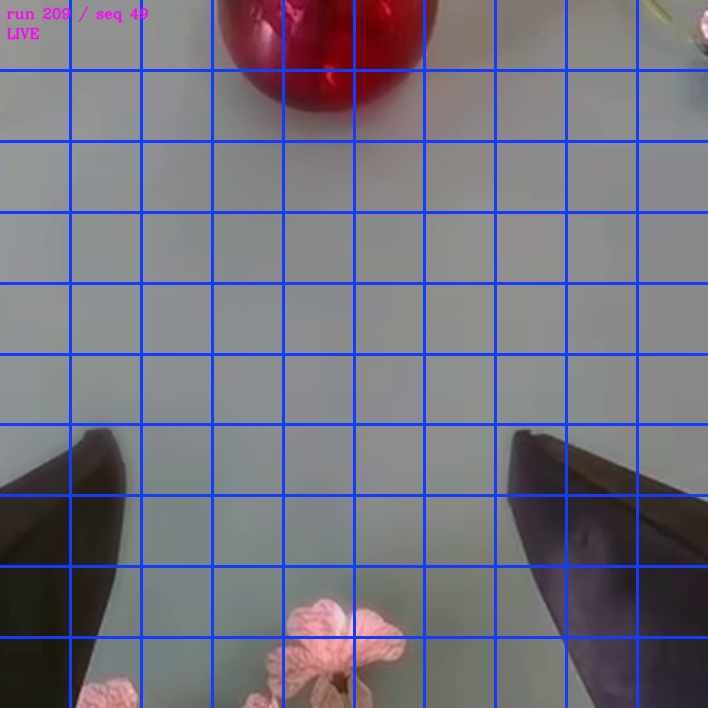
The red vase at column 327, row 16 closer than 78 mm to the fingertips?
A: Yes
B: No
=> B: No
